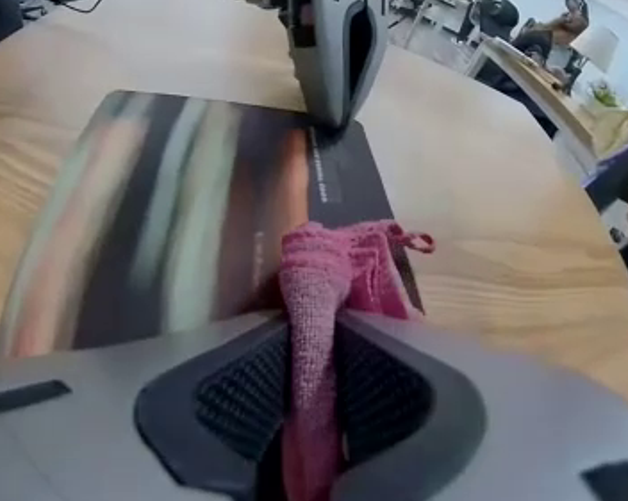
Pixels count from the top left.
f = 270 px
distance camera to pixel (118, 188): 12.0 cm.
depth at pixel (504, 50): 79.3 cm.
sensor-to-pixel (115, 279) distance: 10.3 cm.
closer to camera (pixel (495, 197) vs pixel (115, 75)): Pixel (115, 75).
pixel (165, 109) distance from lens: 15.3 cm.
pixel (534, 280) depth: 18.0 cm.
